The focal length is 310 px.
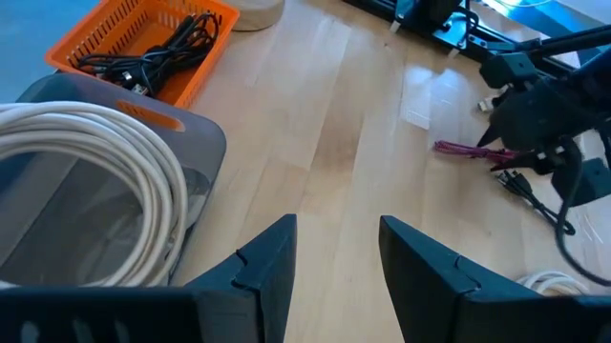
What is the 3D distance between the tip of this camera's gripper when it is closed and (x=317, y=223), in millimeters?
210

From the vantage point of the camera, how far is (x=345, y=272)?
0.996 ft

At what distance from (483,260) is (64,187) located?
429 mm

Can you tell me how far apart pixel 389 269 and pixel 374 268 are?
233 mm

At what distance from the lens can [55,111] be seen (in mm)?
196

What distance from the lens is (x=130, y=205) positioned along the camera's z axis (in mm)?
269

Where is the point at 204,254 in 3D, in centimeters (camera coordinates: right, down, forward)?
(-9.2, 7.1, 27.4)

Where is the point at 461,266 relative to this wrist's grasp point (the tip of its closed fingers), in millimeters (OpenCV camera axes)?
(24, 1, -41)

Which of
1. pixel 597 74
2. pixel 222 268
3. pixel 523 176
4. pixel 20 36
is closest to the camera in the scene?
pixel 222 268

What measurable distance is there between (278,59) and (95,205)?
0.27 metres

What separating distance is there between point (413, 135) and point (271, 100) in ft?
0.63

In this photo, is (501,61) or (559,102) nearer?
(559,102)

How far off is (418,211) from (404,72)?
0.22 metres

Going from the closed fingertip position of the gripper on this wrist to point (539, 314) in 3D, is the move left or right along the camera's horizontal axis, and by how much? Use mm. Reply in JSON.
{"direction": "right", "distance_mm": 21}

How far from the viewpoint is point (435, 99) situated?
451 millimetres

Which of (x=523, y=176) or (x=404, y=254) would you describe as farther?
(x=523, y=176)

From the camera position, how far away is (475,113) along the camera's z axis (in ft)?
1.51

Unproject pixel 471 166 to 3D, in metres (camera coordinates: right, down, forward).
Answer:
(0.218, -0.011, 0.412)

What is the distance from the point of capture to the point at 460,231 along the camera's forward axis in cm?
36.2

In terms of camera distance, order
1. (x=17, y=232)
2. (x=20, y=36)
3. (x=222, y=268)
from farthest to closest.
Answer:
1. (x=20, y=36)
2. (x=17, y=232)
3. (x=222, y=268)

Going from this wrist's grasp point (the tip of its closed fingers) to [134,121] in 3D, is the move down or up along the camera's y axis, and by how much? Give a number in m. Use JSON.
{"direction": "up", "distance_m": 0.057}

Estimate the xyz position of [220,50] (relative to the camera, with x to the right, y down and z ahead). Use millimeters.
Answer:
(-95, -133, 329)

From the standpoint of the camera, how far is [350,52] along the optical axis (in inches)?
17.49

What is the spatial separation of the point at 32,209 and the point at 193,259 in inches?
5.23

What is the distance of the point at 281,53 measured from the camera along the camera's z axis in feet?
1.33

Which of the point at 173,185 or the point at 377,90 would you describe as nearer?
the point at 173,185

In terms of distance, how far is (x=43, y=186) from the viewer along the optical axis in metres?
0.26
